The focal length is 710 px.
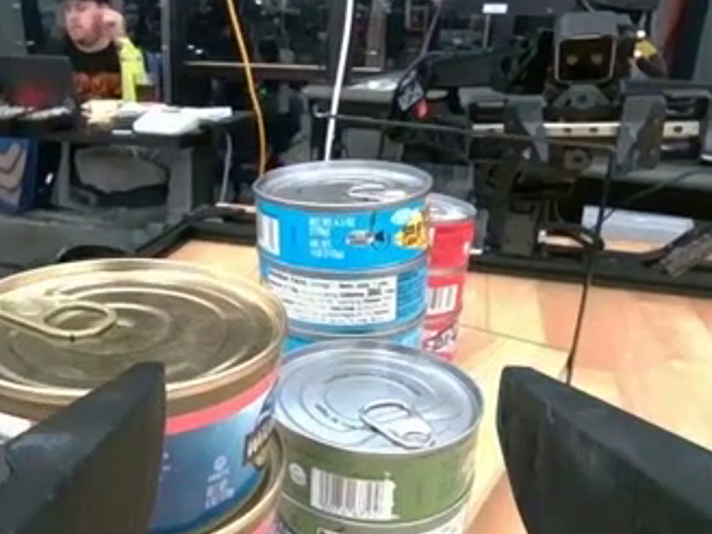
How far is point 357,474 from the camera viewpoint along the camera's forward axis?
0.812 feet

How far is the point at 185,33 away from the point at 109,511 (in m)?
3.562

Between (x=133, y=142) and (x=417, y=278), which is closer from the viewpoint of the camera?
(x=417, y=278)

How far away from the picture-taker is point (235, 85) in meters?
3.232

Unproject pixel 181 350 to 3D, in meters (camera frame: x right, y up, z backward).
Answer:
(-0.043, -0.020, -0.167)

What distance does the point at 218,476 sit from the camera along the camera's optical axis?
0.156 meters

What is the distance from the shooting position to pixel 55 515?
60mm

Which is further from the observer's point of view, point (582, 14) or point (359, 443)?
point (582, 14)

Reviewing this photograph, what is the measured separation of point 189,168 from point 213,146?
116 millimetres

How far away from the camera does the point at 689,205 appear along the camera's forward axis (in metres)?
1.000

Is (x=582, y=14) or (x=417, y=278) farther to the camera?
(x=582, y=14)

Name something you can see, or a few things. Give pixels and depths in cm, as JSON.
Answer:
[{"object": "seated person", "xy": [92, 27], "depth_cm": 268.0}]

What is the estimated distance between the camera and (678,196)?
100.3cm

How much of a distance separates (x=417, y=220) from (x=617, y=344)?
1.138 feet

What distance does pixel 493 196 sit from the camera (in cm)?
75.8

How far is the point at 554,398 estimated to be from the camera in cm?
9.5

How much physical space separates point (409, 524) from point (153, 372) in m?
0.184

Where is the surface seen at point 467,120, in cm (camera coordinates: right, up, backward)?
(9.4, 12.6, -62.2)
